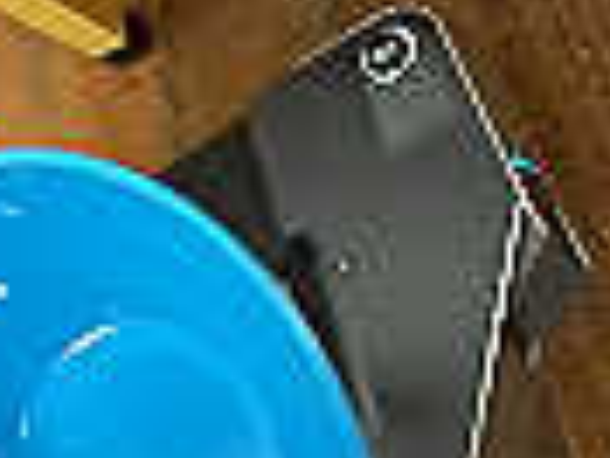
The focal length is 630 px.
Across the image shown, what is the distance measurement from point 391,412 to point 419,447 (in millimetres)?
37

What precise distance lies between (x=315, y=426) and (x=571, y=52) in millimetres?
795

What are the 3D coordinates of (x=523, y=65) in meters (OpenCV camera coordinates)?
(0.279, -0.209, 0.843)

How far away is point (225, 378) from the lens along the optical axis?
0.18 m

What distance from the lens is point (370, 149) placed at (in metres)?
0.62

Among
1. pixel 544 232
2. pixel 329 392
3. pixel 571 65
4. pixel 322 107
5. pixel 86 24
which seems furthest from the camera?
pixel 86 24

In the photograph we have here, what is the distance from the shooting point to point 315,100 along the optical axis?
66.4cm

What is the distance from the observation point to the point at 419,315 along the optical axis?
22.10 inches

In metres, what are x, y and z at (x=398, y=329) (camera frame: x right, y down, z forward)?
(0.083, 0.091, 0.568)

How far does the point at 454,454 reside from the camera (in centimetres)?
52.9

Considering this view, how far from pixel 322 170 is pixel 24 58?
3.074 ft

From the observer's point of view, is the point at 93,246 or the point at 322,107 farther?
the point at 322,107

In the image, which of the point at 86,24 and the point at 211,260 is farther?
the point at 86,24

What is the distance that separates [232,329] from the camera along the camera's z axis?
0.548 ft

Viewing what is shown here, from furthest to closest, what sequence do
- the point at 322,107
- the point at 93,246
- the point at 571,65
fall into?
the point at 571,65, the point at 322,107, the point at 93,246

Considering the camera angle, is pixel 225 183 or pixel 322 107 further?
pixel 225 183

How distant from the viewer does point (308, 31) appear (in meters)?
0.99

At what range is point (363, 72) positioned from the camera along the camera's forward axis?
0.64m

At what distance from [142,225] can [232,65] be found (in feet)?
3.07

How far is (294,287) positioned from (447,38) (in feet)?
0.90

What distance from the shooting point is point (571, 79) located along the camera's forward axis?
81.7 cm

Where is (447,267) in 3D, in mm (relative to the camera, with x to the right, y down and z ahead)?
(123, 34, 557)

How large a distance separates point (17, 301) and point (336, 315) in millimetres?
427
